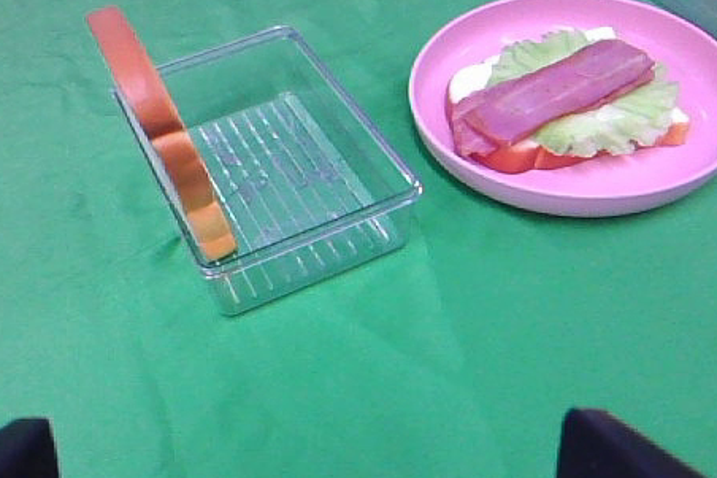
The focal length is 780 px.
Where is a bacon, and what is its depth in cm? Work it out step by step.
Position in the image: (503, 113)
Edge pixels: (455, 134), (648, 54)
Span in the image = √((648 - 455)² + (134 - 54)²) = 209 px
Real span ≈ 13.1 cm
Depth = focal length × real span / span in the image = 780 × 13.1 / 209 = 48.9 cm
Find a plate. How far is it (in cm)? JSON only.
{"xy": [601, 186], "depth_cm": 48.3}
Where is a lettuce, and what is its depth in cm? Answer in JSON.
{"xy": [630, 123], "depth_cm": 48.7}
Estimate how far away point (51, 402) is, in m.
0.420
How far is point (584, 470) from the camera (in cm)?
10.9
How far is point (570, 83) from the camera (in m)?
0.489
